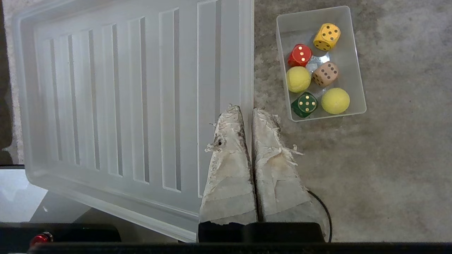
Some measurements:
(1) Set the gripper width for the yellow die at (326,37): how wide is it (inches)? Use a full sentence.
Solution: The physical width of the yellow die at (326,37) comes out to 2 in.
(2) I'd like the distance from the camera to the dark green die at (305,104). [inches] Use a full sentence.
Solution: The estimated depth of the dark green die at (305,104) from the camera is 22 in.
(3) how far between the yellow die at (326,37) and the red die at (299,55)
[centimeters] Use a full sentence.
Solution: From the yellow die at (326,37) to the red die at (299,55) it is 8 cm.
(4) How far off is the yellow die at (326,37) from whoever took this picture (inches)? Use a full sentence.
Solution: The estimated depth of the yellow die at (326,37) from the camera is 22 in.
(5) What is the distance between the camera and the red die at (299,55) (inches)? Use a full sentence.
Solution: The depth of the red die at (299,55) is 23 in.
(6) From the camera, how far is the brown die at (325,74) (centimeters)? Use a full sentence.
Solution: The distance between the lens and the brown die at (325,74) is 57 cm.
